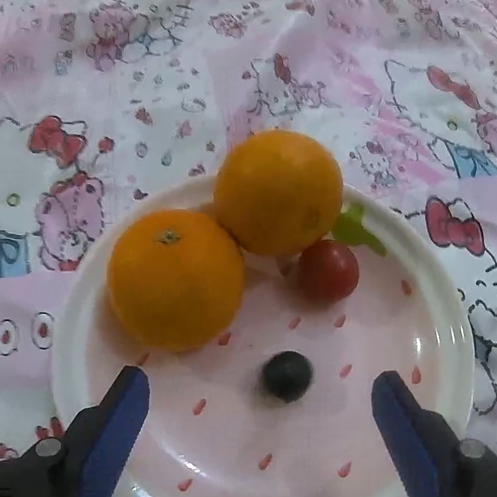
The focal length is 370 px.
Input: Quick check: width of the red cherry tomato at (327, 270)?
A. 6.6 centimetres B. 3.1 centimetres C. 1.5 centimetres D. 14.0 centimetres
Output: B
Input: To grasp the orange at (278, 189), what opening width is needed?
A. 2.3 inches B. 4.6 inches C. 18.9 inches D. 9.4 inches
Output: A
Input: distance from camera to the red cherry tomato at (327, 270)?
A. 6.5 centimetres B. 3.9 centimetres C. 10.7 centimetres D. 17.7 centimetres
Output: D
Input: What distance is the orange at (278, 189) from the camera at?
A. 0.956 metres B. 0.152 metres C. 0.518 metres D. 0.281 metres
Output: B
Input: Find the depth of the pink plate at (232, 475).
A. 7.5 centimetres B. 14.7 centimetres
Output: B
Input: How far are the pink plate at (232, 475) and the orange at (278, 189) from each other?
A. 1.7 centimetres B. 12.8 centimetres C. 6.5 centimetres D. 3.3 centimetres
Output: B
